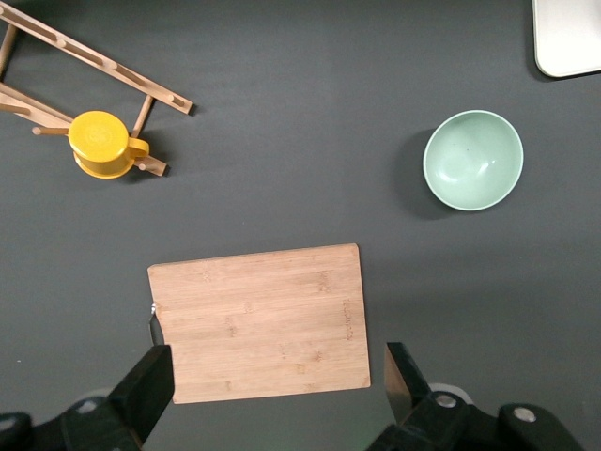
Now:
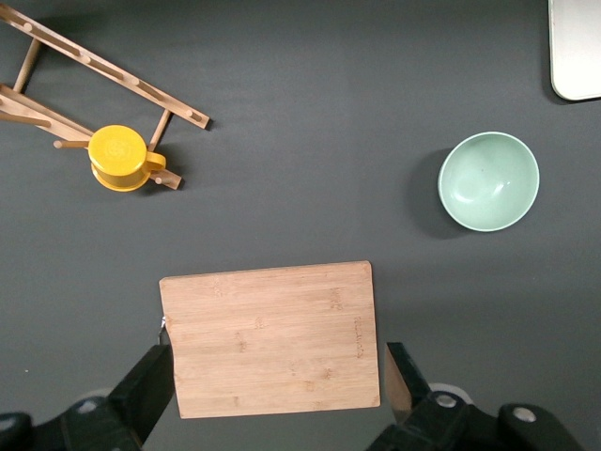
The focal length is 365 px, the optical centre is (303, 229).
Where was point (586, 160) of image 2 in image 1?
[570, 137]
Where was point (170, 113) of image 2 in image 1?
[152, 98]
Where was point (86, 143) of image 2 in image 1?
[66, 130]
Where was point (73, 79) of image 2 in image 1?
[52, 66]
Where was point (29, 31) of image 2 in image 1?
[2, 15]
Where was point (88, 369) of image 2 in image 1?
[80, 358]
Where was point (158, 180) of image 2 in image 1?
[142, 167]
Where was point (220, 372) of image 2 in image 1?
[211, 357]
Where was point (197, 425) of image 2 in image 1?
[190, 409]
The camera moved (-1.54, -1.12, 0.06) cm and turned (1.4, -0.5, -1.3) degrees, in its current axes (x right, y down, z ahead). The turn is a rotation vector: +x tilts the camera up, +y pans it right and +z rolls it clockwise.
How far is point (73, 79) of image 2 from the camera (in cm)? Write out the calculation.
In image 1: (52, 66)
Lens distortion: small
Corrected for the turn = (52, 66) rotated by (-1.4, 0.5, 1.3) degrees = (63, 72)
Parallax in x = 63 - 73 = -10 px
Pixels from centre = 63 - 303 = -240 px
Depth = (focal length × move right - pixels from centre × move ahead) / parallax = (365 × (-1.54) - (-240) × 0.06) / (-10) = (-562.1 - (-14.4)) / (-10) = -547.7 / (-10) = 54.8 cm
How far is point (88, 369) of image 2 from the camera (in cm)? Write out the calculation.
In image 1: (80, 358)
Lens distortion: small
Corrected for the turn = (80, 358) rotated by (-1.4, 0.5, 1.3) degrees = (79, 362)
Parallax in x = 79 - 88 = -9 px, too small to triangulate
Depth by eye ≈ 60.3 cm
